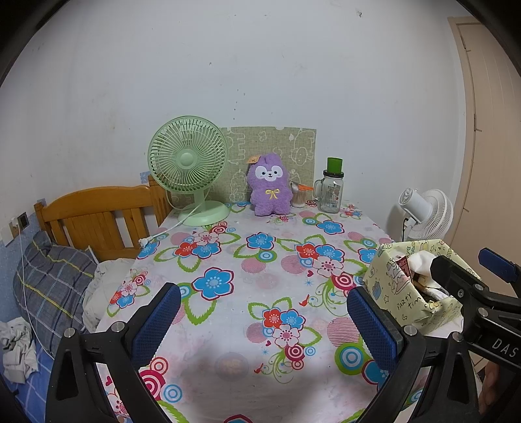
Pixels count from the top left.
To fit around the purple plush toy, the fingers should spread 121 mm.
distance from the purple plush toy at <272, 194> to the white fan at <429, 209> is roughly 706 mm
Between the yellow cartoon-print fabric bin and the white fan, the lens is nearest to the yellow cartoon-print fabric bin.
